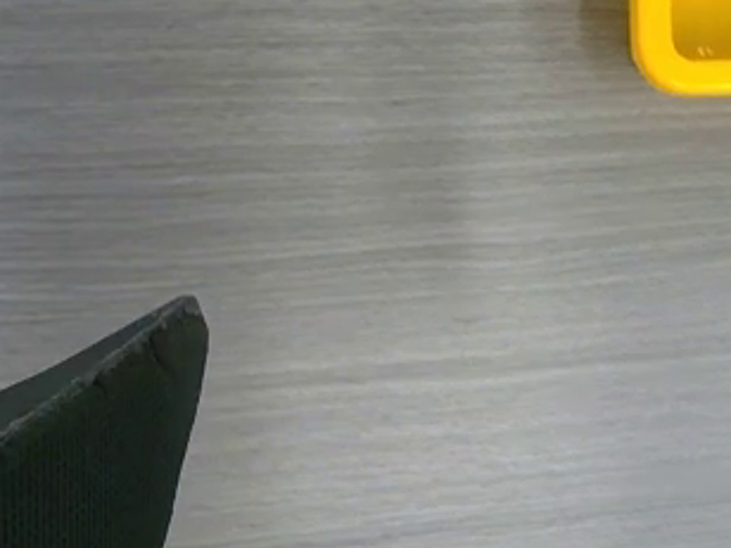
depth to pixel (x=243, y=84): 36.7 centimetres
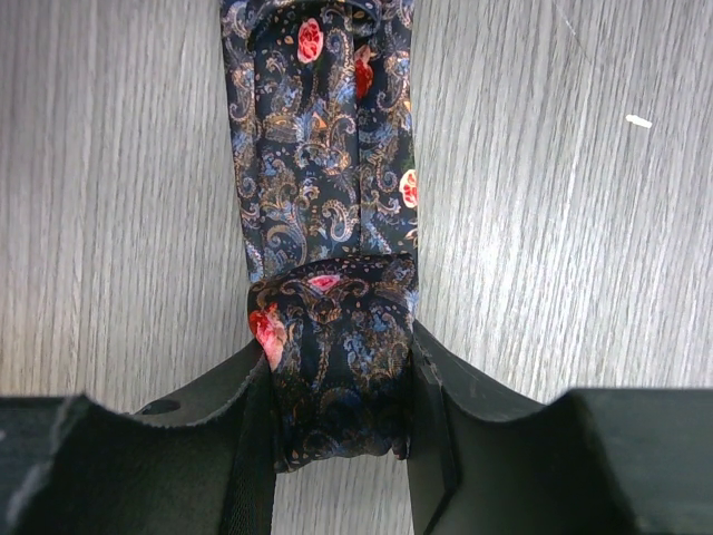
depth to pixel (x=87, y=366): 15.7 centimetres
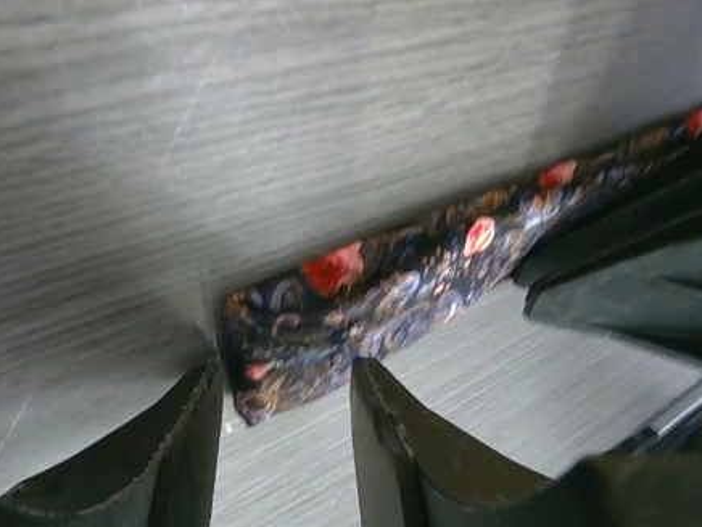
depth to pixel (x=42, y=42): 9.4 centimetres
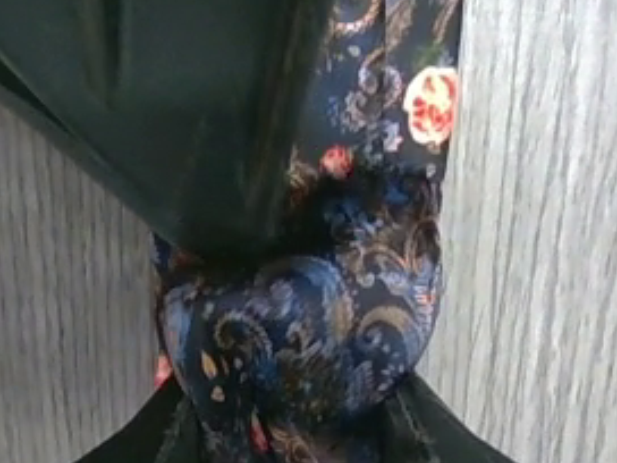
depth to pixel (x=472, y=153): 15.1 centimetres
